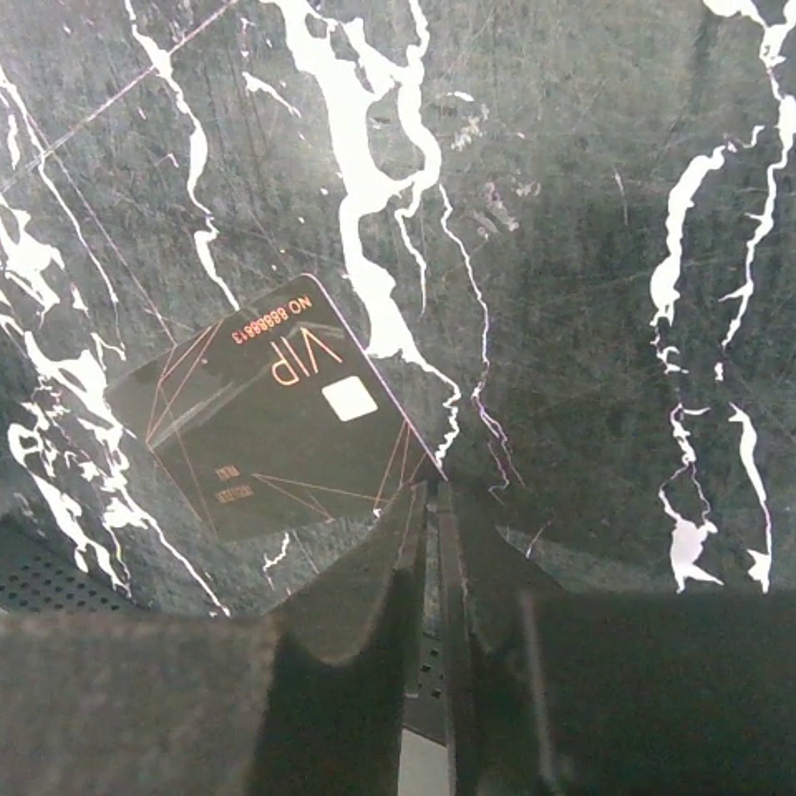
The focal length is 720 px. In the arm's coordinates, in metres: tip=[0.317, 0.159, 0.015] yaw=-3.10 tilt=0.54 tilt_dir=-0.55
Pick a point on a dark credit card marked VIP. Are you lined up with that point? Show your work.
Dark credit card marked VIP: pixel (266, 415)
Going straight down, the gripper lands at: (440, 485)
Offset right in the image ≈ -0.044 m
Offset up in the image ≈ 0.005 m
Image right, in the arm's axes = (cos(yaw), sin(yaw)) = (cos(-3.10), sin(-3.10)) = (-0.999, -0.042)
Image up, in the arm's axes = (-sin(yaw), cos(yaw)) = (0.042, -0.999)
Move = offset right × image right + offset up × image up = -0.044 × (-0.999, -0.042) + 0.005 × (0.042, -0.999) = (0.044, -0.003) m
New position = tip + move = (0.317, 0.159) + (0.044, -0.003) = (0.361, 0.156) m
Distance to move = √(0.044² + (-0.003)²) = 0.044 m
Lined up (within 0.02 m)? 0.044 ≥ 0.02, so no
